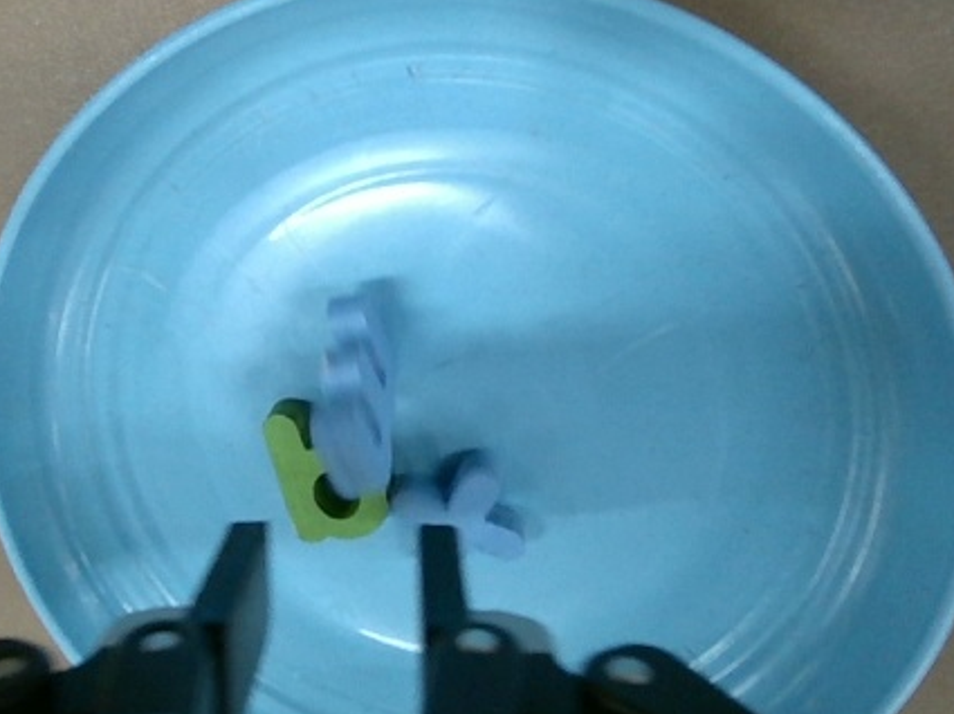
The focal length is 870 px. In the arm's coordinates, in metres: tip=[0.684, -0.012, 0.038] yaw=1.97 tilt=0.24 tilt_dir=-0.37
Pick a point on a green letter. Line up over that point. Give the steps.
Green letter: at (319, 488)
Where the gripper would land: (368, 524)
Offset right in the image ≈ -0.012 m
Offset up in the image ≈ 0.006 m
Image right, in the arm's axes = (cos(yaw), sin(yaw)) = (cos(1.97), sin(1.97)) = (-0.389, 0.921)
Image up, in the arm's axes = (-sin(yaw), cos(yaw)) = (-0.921, -0.389)
Move = offset right · image right + offset up · image up = -0.012 · (-0.389, 0.921) + 0.006 · (-0.921, -0.389) = (-0.001, -0.013) m
Goal = tip + move = (0.684, -0.012) + (-0.001, -0.013) = (0.683, -0.025) m
Distance to move = √((-0.001)² + (-0.013)²) = 0.013 m
Lined up to begin with (within 0.02 m)? 0.013 < 0.02, so yes
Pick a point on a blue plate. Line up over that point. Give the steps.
Blue plate: at (679, 178)
Where the gripper would land: (368, 524)
Offset right in the image ≈ 0.061 m
Offset up in the image ≈ 0.076 m
Image right, in the arm's axes = (cos(yaw), sin(yaw)) = (cos(1.97), sin(1.97)) = (-0.389, 0.921)
Image up, in the arm's axes = (-sin(yaw), cos(yaw)) = (-0.921, -0.389)
Move = offset right · image right + offset up · image up = 0.061 · (-0.389, 0.921) + 0.076 · (-0.921, -0.389) = (-0.094, 0.027) m
Goal = tip + move = (0.684, -0.012) + (-0.094, 0.027) = (0.590, 0.015) m
Distance to move = √((-0.094)² + 0.027²) = 0.098 m
Lined up to begin with (within 0.02 m)? 0.098 ≥ 0.02, so no
